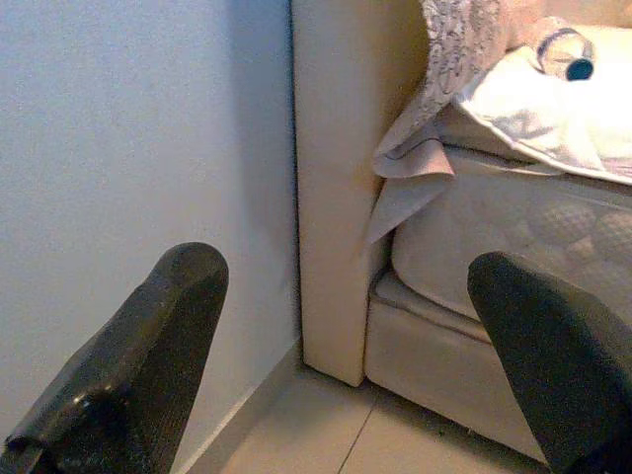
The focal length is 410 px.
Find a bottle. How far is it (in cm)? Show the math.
Pixel: (565, 53)
Edges: (532, 48), (592, 48)
Size in the image = 592 − 532 = 60 px
Real size ≈ 8.1 cm
Depth = focal length × real size / size in the image = 410 × 8.1 / 60 = 55.4 cm
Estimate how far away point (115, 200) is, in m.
0.400
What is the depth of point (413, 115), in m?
0.423
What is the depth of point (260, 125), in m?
0.549
